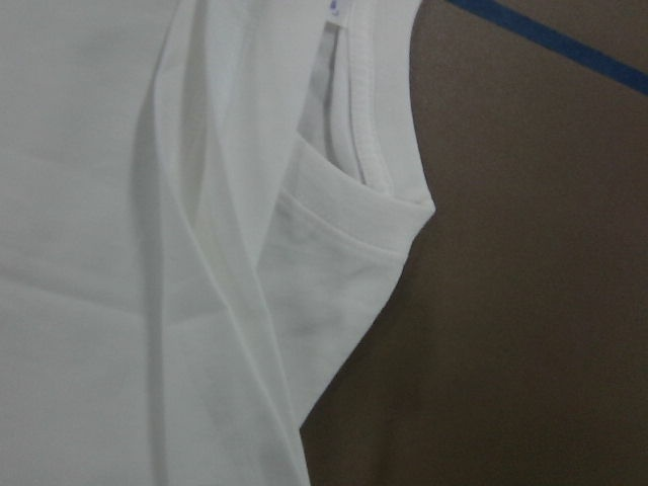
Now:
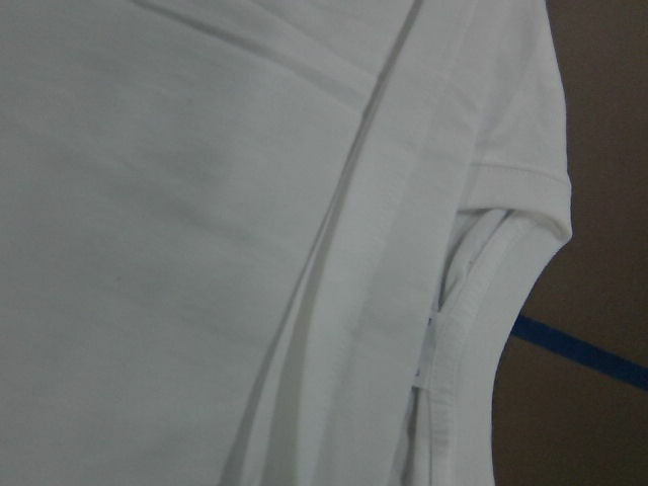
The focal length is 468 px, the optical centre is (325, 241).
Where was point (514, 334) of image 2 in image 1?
out of view
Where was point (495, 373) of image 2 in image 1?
[415, 25]
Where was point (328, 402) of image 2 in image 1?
[249, 23]
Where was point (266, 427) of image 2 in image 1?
[193, 38]
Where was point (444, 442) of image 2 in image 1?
[362, 72]
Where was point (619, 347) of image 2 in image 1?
[542, 16]
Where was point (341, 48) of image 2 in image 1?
out of view
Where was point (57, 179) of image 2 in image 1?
out of view
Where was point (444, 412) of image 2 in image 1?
[362, 47]
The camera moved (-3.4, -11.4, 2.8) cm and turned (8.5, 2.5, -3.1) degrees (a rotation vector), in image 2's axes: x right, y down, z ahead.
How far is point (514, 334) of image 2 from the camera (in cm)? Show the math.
In image 1: out of view, so can't triangulate
Depth: about 19.5 cm
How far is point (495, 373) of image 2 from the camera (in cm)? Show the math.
In image 1: (415, 25)
Lens distortion: small
Without the rotation = (415, 25) rotated by (-8.5, -2.5, 3.1) degrees = (399, 110)
Parallax in y = 110 - 373 = -263 px
Pixels from centre = 110 - 241 = -131 px
Depth = (focal length * move down - pixels from centre * move ahead) / parallax = (468 * (-11.4) - (-131) * 2.8) / (-263) = (-5335.2 - (-366.8)) / (-263) = -4968.4 / (-263) = 18.9 cm
